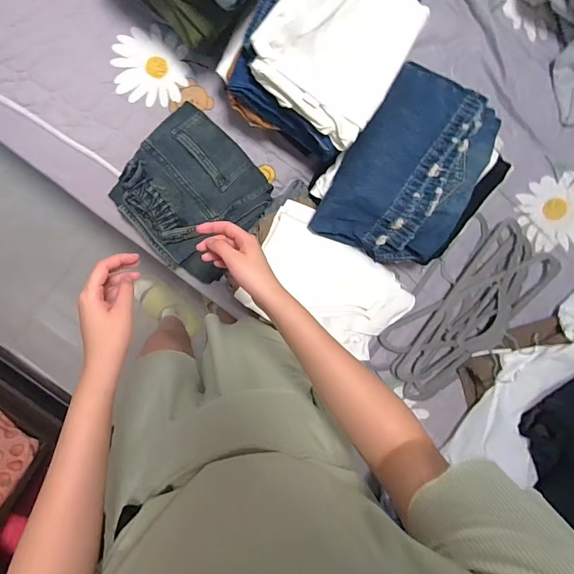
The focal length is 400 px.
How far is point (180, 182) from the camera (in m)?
0.765
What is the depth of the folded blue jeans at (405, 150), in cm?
72.9
